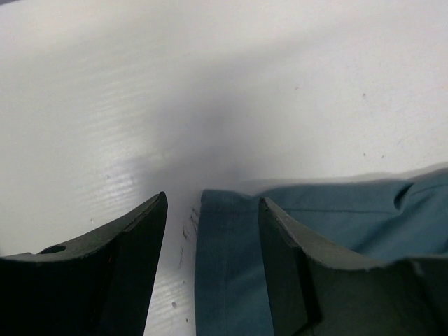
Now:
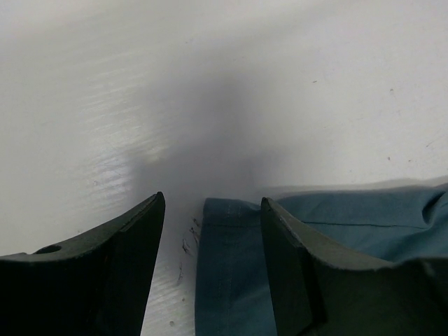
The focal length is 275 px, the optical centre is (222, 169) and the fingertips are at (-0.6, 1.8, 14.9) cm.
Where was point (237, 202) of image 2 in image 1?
[231, 192]
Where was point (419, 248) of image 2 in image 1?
[393, 232]
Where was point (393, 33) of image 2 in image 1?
[363, 46]
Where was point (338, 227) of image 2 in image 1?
[320, 214]
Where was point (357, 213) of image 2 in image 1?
[336, 201]
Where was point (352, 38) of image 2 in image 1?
[328, 51]
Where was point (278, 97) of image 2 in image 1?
[267, 104]
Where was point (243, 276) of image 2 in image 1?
[238, 258]
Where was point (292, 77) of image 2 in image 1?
[278, 86]
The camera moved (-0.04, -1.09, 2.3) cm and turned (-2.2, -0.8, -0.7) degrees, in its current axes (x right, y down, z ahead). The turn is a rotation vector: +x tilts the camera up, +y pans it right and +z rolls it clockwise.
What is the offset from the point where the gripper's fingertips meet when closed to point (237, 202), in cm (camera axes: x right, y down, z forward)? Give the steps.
In image 1: (231, 192)
Lens distortion: small
Without the rotation = (231, 192) rotated by (2.2, 0.8, 0.7) degrees = (235, 182)
Shift in y = 182 - 202 = -20 px
Pixels from centre = 182 - 169 = 13 px
Depth = (focal length · move down - pixels from centre · move ahead) / shift = (275 · (-1.09) - 13 · 2.3) / (-20) = (-299.75 - 29.9) / (-20) = -329.65 / (-20) = 16.5 cm
Right of the camera = (x - centre x) · depth / focal length = (237 - 222) · 16.5 / 275 = 0.9 cm
Down from the camera = (y - centre y) · depth / focal length = (202 - 169) · 16.5 / 275 = 2.0 cm
From the fingertips = (right, down, depth) - fingertips = (0.9, 2.0, 16.5) - (-0.6, 1.8, 14.9) = (1.5, 0.2, 1.6) cm
Between the fingers? maybe
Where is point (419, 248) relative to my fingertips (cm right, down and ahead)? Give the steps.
In image 1: (393, 232)
Lens distortion: small
Without the rotation = (393, 232) rotated by (2.2, 0.8, 0.7) degrees = (396, 224)
Shift in y = 224 - 248 = -24 px
Pixels from centre = 224 - 169 = 55 px
Depth = (focal length · move down - pixels from centre · move ahead) / shift = (275 · (-1.09) - 55 · 2.3) / (-24) = (-299.75 - 126.5) / (-24) = -426.25 / (-24) = 17.8 cm
Right of the camera = (x - centre x) · depth / focal length = (419 - 222) · 17.8 / 275 = 12.8 cm
Down from the camera = (y - centre y) · depth / focal length = (248 - 169) · 17.8 / 275 = 5.1 cm
From the fingertips = (right, down, depth) - fingertips = (12.8, 5.1, 17.8) - (-0.6, 1.8, 14.9) = (13.4, 3.3, 2.9) cm
Between the fingers? no
